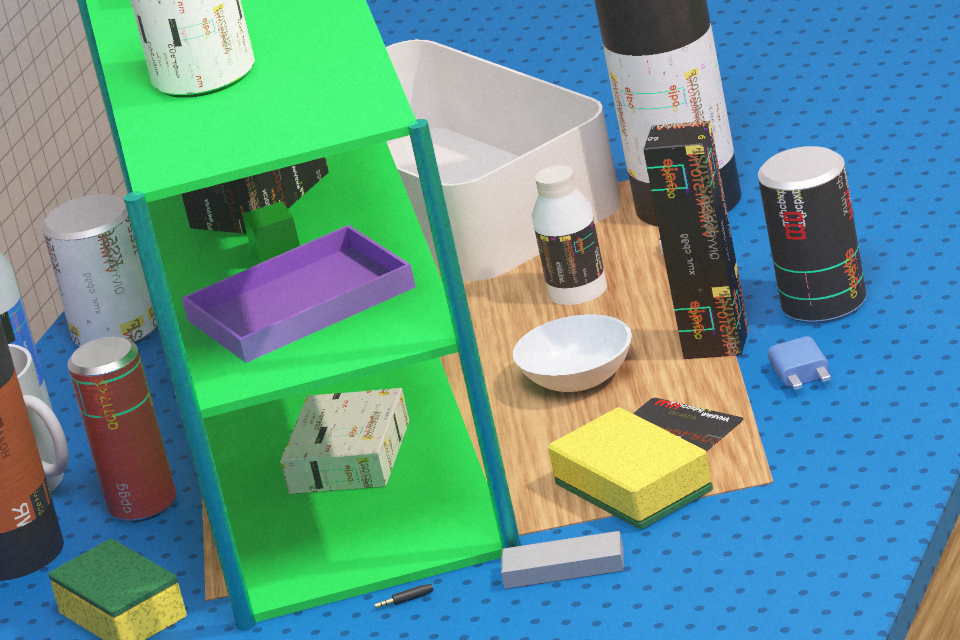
- the block near column 562, row 560 observed depth: 273 cm
- viewer distance to the sponge near column 630, row 467: 279 cm
- the point at column 51, row 57 vs the can near column 812, row 234 closest: the can near column 812, row 234
- the card near column 689, row 421 distance from lens: 289 cm
- camera range to the point at column 322, row 557: 281 cm
- depth to the point at column 256, row 545: 285 cm
- measured distance the card near column 689, row 421 to the can near column 812, row 234: 18 cm
